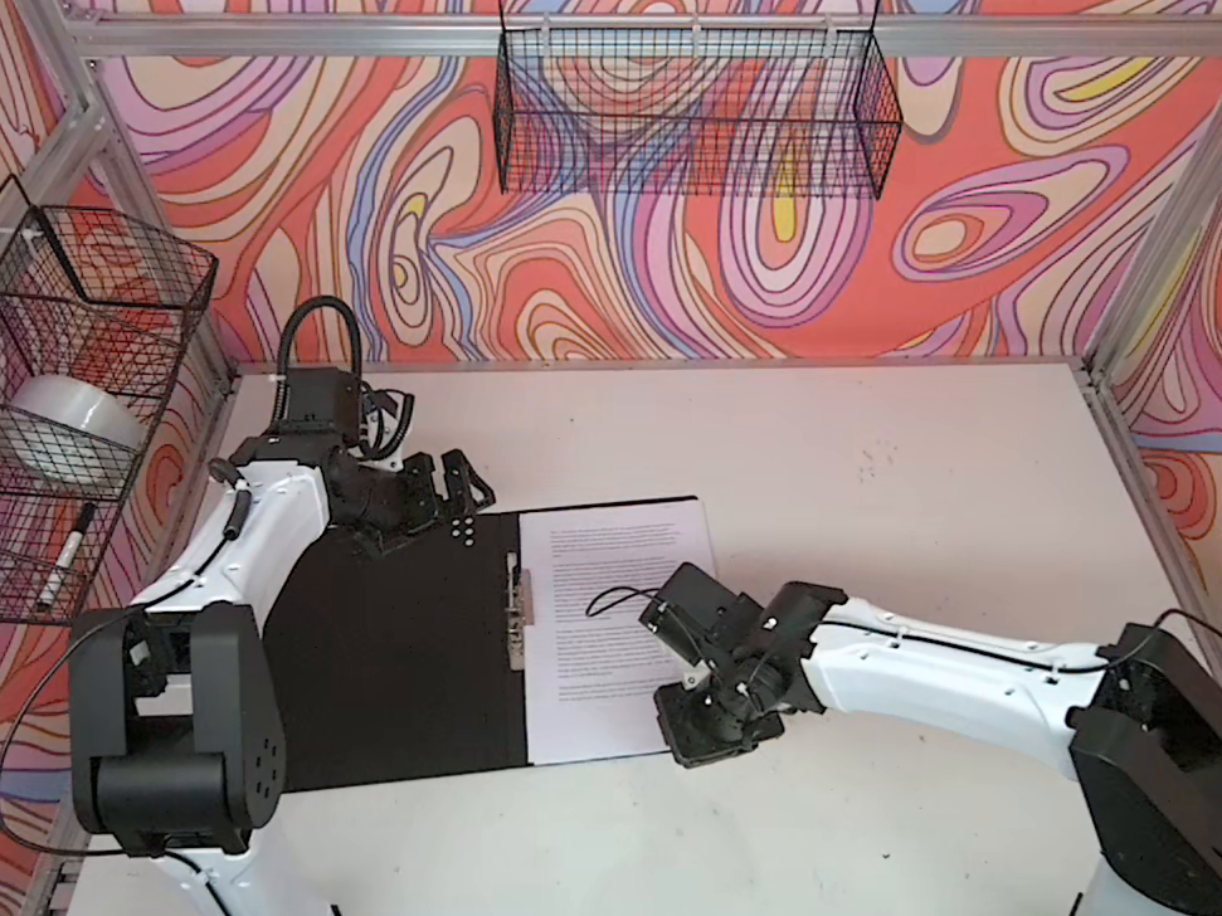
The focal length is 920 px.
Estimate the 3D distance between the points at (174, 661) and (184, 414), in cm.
76.5
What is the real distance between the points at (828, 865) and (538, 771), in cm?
28.0
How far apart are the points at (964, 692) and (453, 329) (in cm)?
87.8
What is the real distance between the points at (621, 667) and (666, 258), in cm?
51.8
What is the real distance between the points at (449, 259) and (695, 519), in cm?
44.6
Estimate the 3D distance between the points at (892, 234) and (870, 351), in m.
0.19
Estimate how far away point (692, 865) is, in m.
0.84
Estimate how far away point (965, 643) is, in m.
0.55
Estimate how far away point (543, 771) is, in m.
0.88
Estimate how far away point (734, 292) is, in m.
1.20
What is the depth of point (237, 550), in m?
0.56
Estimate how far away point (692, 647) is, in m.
0.69
